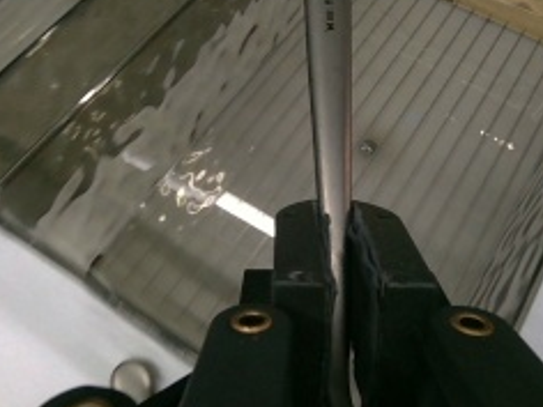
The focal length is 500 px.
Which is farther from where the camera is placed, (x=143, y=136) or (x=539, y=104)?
(x=539, y=104)

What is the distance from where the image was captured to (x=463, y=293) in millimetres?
213

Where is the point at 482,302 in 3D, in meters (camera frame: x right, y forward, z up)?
(0.085, 0.198, -0.040)

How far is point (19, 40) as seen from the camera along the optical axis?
28.7cm

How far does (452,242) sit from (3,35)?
27.0 cm

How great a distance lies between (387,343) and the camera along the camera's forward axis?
0.247ft

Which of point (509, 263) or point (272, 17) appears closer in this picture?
point (509, 263)

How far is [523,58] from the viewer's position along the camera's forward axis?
26.7cm

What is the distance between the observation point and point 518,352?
6.4 cm

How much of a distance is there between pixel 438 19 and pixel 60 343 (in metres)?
0.26

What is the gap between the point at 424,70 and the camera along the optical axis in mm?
266

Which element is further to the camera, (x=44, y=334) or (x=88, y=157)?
(x=44, y=334)

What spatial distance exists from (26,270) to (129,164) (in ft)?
0.23

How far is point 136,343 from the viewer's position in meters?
0.21

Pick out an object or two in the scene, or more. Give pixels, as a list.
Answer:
- metal utensil [330, 77]

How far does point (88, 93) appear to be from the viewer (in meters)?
0.18

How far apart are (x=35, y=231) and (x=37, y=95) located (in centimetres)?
5.5

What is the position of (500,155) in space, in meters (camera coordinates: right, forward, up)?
(0.112, 0.242, 0.024)
